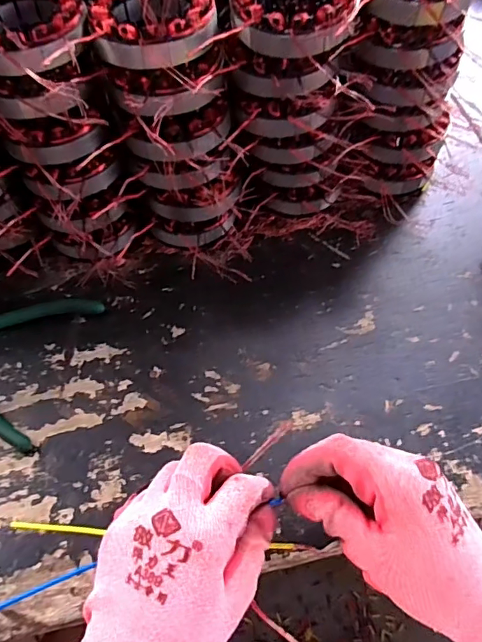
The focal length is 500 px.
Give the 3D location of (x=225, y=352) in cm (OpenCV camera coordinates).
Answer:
(-1.4, 2.7, 41.3)

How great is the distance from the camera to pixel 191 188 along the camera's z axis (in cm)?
40.3

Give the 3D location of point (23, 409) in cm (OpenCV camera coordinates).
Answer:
(-17.3, 7.0, 38.7)

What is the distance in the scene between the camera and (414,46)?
0.37 meters

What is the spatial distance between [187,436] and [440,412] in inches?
7.70

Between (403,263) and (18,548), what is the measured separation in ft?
1.26

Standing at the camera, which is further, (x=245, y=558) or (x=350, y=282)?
(x=350, y=282)

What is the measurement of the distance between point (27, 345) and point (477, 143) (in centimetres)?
48.6

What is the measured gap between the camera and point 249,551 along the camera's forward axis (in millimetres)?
272

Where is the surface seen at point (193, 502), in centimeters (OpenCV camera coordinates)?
(-2.5, 9.5, 25.7)

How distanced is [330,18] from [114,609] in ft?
1.22

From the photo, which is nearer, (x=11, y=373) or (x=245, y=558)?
(x=245, y=558)

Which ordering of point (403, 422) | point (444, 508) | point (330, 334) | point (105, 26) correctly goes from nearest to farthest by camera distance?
point (444, 508) → point (105, 26) → point (403, 422) → point (330, 334)

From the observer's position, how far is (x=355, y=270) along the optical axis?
454mm

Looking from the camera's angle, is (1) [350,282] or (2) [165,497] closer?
(2) [165,497]

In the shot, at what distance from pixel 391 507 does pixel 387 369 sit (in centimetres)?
16.7

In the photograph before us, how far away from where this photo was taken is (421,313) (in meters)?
0.43

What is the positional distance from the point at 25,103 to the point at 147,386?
0.731 ft

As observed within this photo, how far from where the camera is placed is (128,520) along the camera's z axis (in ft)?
0.86

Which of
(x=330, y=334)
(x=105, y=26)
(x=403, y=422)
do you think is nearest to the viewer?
(x=105, y=26)

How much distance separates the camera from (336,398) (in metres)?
0.39

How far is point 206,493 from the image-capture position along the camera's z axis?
0.27 m

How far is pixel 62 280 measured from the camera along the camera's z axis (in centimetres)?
45.0
